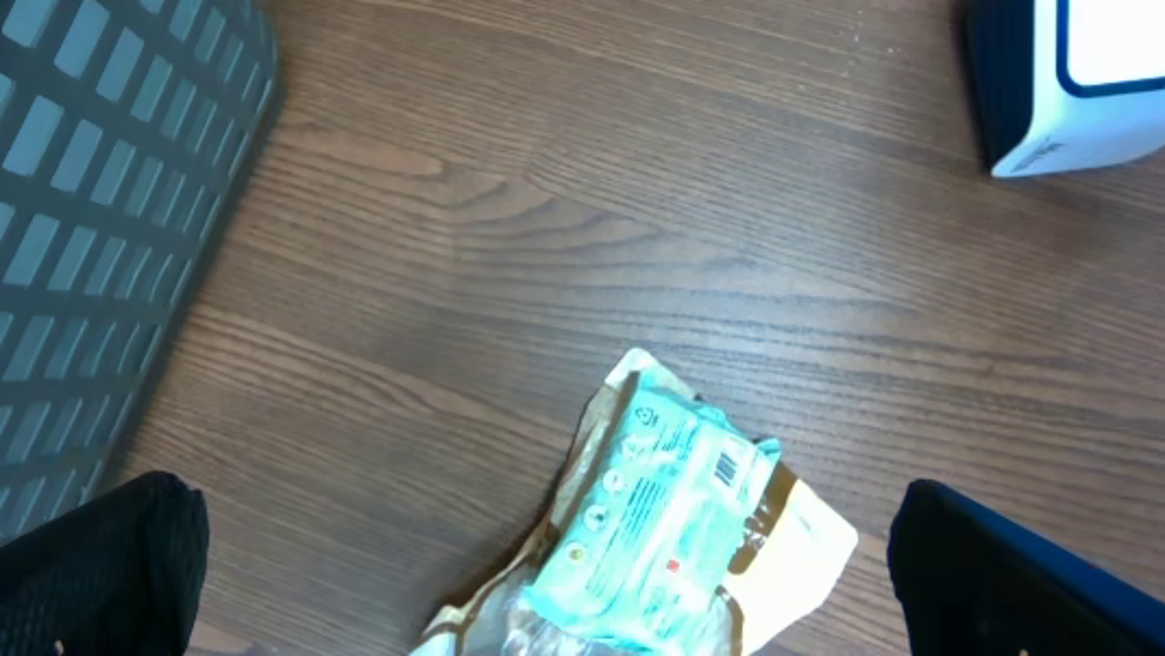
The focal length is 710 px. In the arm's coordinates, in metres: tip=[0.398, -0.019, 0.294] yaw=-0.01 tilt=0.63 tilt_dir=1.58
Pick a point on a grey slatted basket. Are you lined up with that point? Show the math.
Grey slatted basket: at (59, 57)
Spot straight below the gripper: (540, 422)
Gap right in the picture ≈ -0.156 m
Gap up in the picture ≈ 0.121 m
Picture right, in the arm's axes = (cos(yaw), sin(yaw)) = (cos(-0.01), sin(-0.01)) = (1.000, -0.010)
Picture up, in the arm's axes = (-sin(yaw), cos(yaw)) = (0.010, 1.000)
Move = gap right × picture right + gap up × picture up = -0.156 × (1.000, -0.010) + 0.121 × (0.010, 1.000) = (-0.155, 0.123) m
Target = tip + move = (0.398, -0.019) + (-0.155, 0.123) = (0.243, 0.104) m
Distance to move = √((-0.155)² + 0.123²) = 0.198 m
Lined up (within 0.02 m)? 0.198 ≥ 0.02, so no
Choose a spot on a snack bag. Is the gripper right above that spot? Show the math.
Snack bag: at (689, 548)
Spot straight below the gripper: (540, 422)
Gap right in the picture ≈ 0.071 m
Gap up in the picture ≈ -0.055 m
Picture right, in the arm's axes = (cos(yaw), sin(yaw)) = (cos(-0.01), sin(-0.01)) = (1.000, -0.010)
Picture up, in the arm's axes = (-sin(yaw), cos(yaw)) = (0.010, 1.000)
Move = gap right × picture right + gap up × picture up = 0.071 × (1.000, -0.010) + (-0.055) × (0.010, 1.000) = (0.070, -0.056) m
Target = tip + move = (0.398, -0.019) + (0.070, -0.056) = (0.468, -0.075) m
Distance to move = √(0.070² + (-0.056)²) = 0.090 m
Lined up (within 0.02 m)? 0.090 ≥ 0.02, so no
